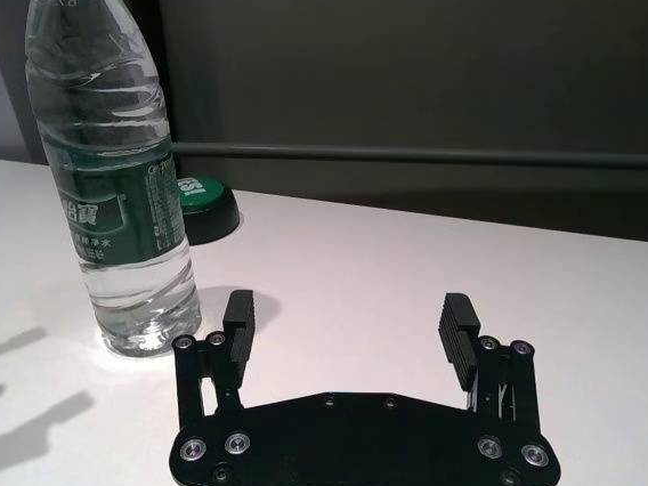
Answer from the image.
I'd like to know which is nearer the camera: pixel (275, 58) or pixel (592, 390). Use a full sentence. Answer: From the camera's viewpoint, the closer of pixel (275, 58) and pixel (592, 390) is pixel (592, 390).
I'd like to know which is nearer the camera: pixel (444, 451) or pixel (331, 215). Use a full sentence. Answer: From the camera's viewpoint, the closer of pixel (444, 451) and pixel (331, 215) is pixel (444, 451).
I'd like to know which is nearer the camera: pixel (373, 418) or pixel (154, 374). Use a full sentence. Answer: From the camera's viewpoint, the closer of pixel (373, 418) and pixel (154, 374) is pixel (373, 418).
What's the 3D distance pixel (373, 418) to pixel (275, 58) (cm)? Use a full sentence. Answer: Measured point to point, pixel (373, 418) and pixel (275, 58) are 81.0 centimeters apart.
Pixel (130, 203) is how far from the camera (cm)? Use a full sentence. Answer: Looking through the camera, pixel (130, 203) is about 21.9 centimeters away.
How far is pixel (592, 390) from pixel (130, 203) (cm)? Use a full sentence. Answer: distance from pixel (592, 390) to pixel (130, 203) is roughly 26.7 centimeters
